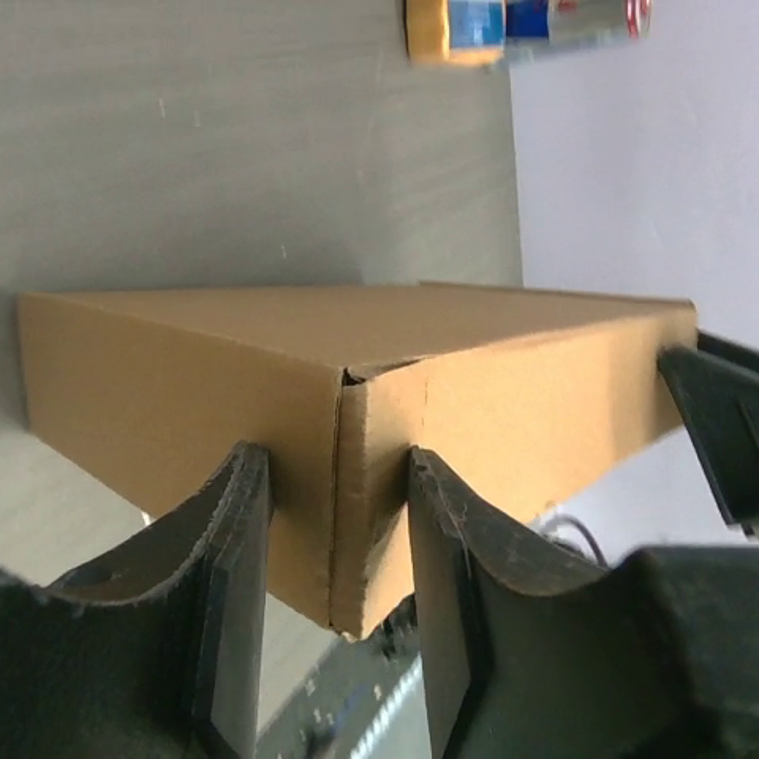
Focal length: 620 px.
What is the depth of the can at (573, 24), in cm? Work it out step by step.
Physical span ~ 11.4 cm
Edges: (506, 24), (649, 24)
Span in pixels = 649 - 506 = 143 px
Distance from the camera = focal length * physical span / span in pixels = 620 * 11.4 / 143 = 49.4 cm
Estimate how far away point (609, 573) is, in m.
0.041
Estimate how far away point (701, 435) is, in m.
0.278
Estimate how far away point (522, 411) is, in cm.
18.4
